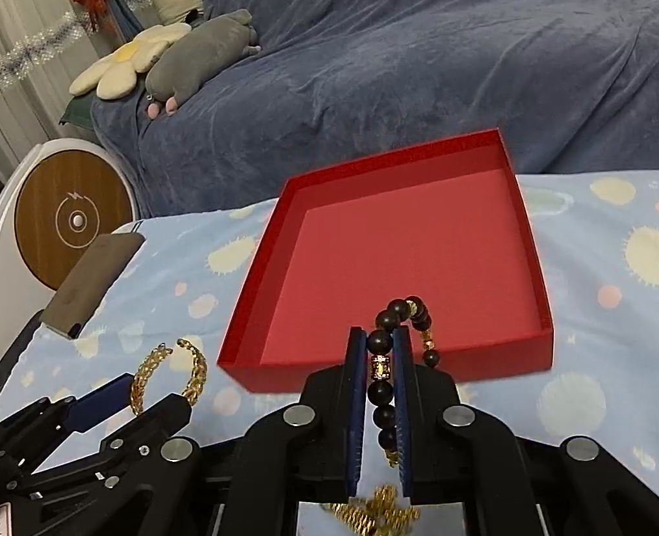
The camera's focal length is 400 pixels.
**Question:** distance from camera to pixel <592, 98> (inches)? Digits only.
**Answer:** 23

**Question:** For this photo, is pixel <313, 325> or pixel <541, 359> closer to the camera?
**Answer:** pixel <541, 359>

**Question:** What's the distance to pixel <370, 197> from the camera position (inches)? Digits only.
**Answer:** 17

